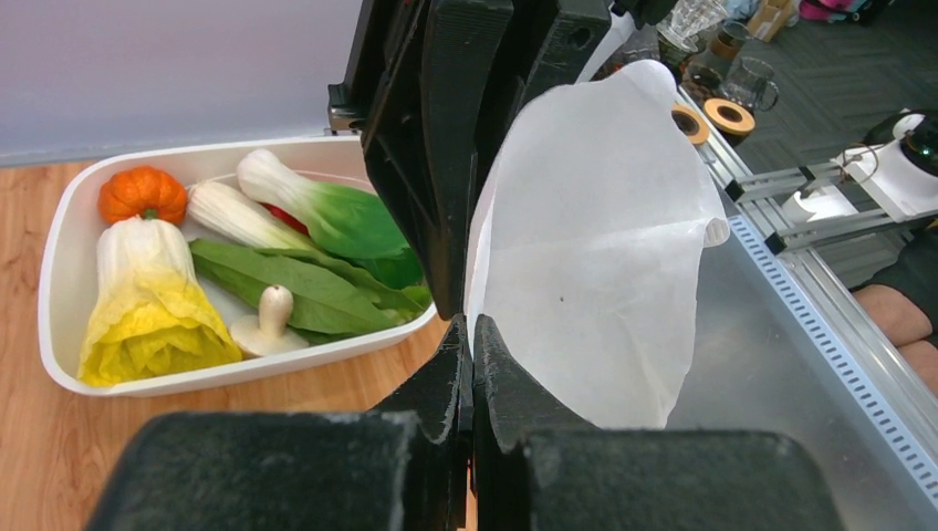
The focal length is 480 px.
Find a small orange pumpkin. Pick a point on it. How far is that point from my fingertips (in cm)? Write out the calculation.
Where the fingertips would meet: pixel (473, 326), depth ≈ 14.9 cm
Small orange pumpkin: pixel (142, 193), depth ≈ 49.1 cm
Forward = object depth - fingertip depth = 49.1 - 14.9 = 34.2 cm
Right of the fingertips ≈ -34.7 cm
Down from the fingertips ≈ -9.8 cm
Total distance = √(forward² + right² + down²) = √(34.2² + (-34.7)² + (-9.8)²) = 49.7 cm
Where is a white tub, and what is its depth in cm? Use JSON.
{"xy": [330, 154], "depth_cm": 58.6}
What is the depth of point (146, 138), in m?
0.669
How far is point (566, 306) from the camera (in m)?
0.153
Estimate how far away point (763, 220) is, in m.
0.762
